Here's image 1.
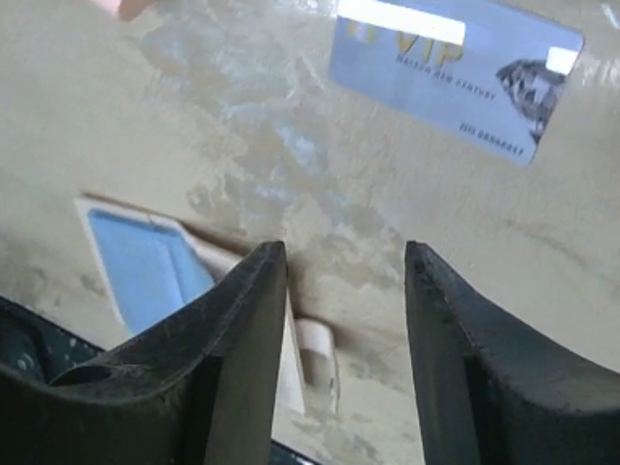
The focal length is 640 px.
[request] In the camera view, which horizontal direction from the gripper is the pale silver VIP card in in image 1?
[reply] right
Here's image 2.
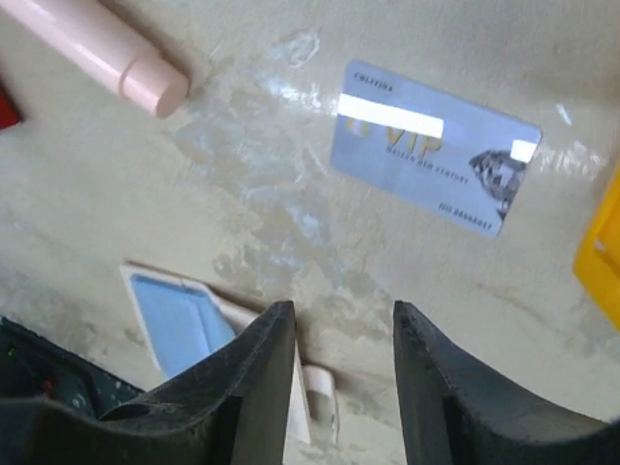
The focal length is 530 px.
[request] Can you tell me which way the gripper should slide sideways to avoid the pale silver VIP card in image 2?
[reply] left
